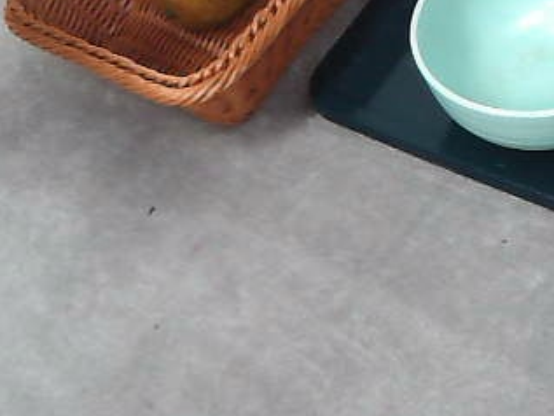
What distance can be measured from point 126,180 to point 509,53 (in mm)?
227

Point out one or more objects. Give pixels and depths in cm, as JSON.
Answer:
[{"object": "basket", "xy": [147, 18], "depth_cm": 54.4}, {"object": "bowl", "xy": [551, 28], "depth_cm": 42.1}, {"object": "desk", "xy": [268, 310], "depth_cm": 39.6}]

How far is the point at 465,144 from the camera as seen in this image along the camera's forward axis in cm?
41.1

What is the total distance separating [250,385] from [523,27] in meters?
0.23

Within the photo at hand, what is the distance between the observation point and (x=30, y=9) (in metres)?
0.51

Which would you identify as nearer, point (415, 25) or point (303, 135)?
point (415, 25)

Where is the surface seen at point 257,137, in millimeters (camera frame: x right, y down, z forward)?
(-11, -41, 464)

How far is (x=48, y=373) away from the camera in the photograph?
41.6cm

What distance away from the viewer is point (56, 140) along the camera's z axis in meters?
0.52

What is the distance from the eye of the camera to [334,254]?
40.2cm

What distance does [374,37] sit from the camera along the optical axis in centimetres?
47.4

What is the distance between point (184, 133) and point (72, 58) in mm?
76

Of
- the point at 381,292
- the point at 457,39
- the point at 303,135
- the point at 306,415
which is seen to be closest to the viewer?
the point at 306,415

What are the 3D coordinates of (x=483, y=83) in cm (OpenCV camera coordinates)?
(10.6, -6.4, 41.7)

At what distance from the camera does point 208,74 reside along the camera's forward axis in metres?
0.41

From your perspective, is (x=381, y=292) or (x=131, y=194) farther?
(x=131, y=194)

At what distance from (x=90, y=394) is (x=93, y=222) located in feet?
0.36

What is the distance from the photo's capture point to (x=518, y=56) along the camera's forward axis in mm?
423
